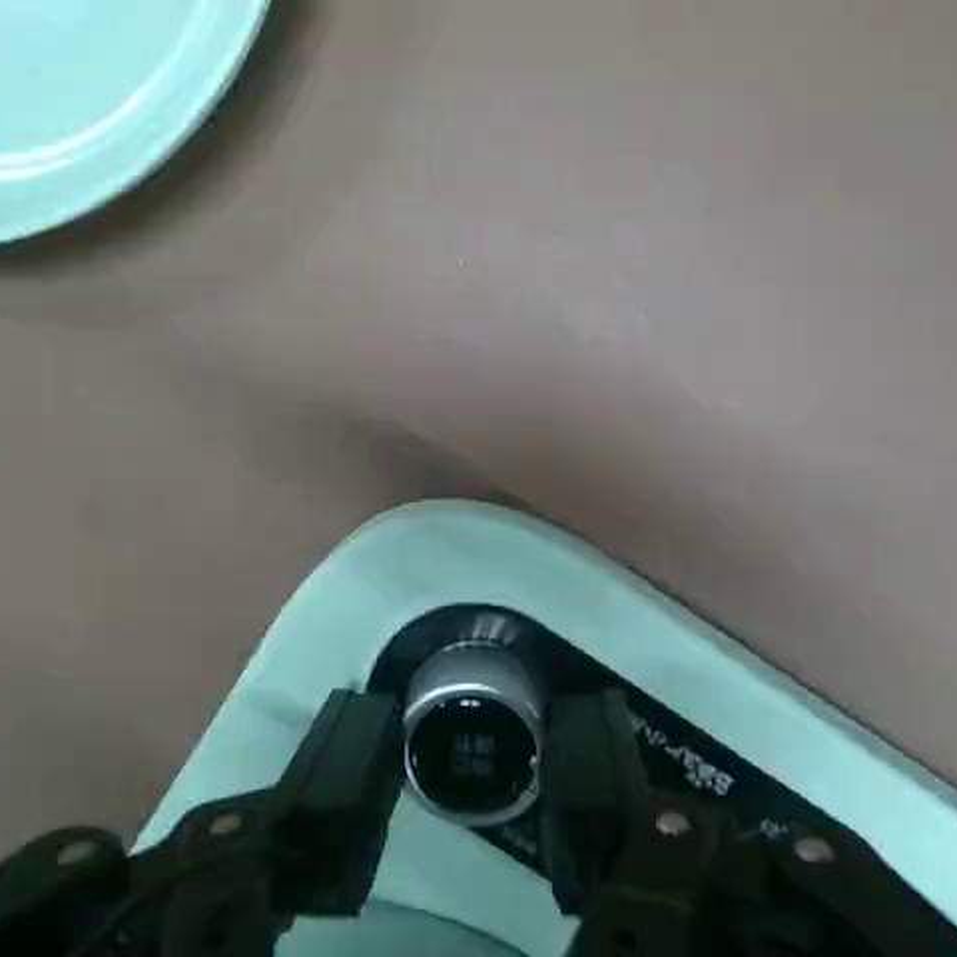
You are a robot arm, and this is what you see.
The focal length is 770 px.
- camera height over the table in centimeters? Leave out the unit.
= 21.9
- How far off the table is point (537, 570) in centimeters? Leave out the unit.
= 5.6
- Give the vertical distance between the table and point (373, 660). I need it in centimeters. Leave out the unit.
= 5.6
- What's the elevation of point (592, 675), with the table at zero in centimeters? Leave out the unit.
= 5.6
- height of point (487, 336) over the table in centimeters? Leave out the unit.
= 0.0
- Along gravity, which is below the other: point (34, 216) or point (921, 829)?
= point (34, 216)
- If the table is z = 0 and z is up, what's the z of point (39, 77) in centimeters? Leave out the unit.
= 0.0
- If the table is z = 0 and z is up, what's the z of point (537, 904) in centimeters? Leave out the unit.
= 5.3
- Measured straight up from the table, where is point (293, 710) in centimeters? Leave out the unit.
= 5.6
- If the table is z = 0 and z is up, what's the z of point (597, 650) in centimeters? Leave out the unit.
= 5.6
